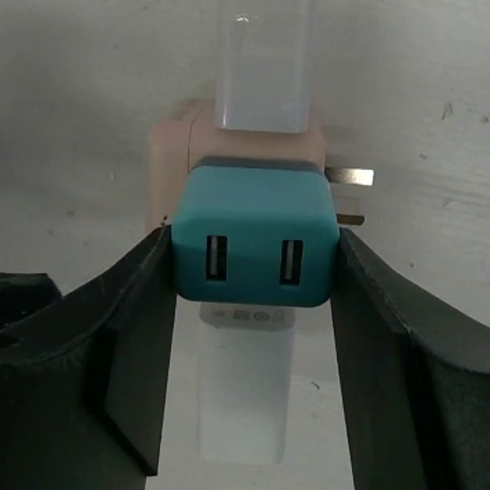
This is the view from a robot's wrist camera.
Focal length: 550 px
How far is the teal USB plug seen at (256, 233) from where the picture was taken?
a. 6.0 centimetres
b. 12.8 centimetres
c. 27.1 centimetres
b

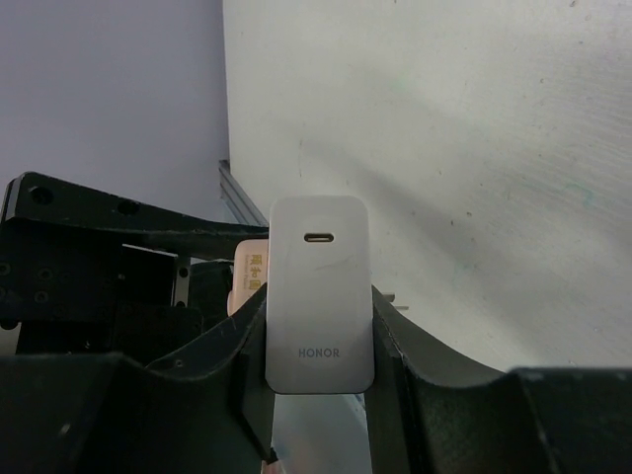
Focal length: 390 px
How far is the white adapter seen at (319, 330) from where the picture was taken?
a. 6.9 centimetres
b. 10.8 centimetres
b

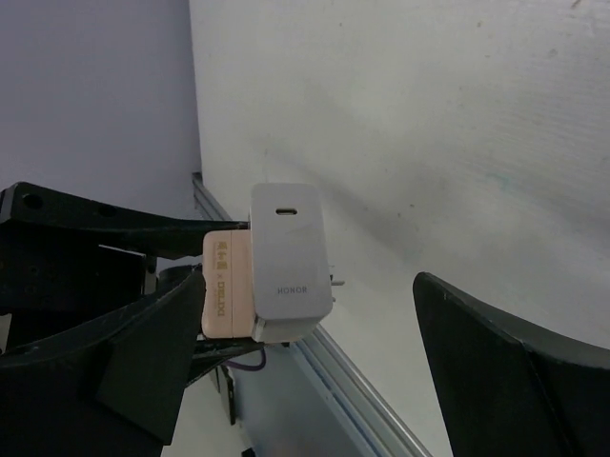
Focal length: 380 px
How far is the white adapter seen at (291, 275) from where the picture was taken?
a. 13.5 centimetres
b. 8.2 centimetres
a

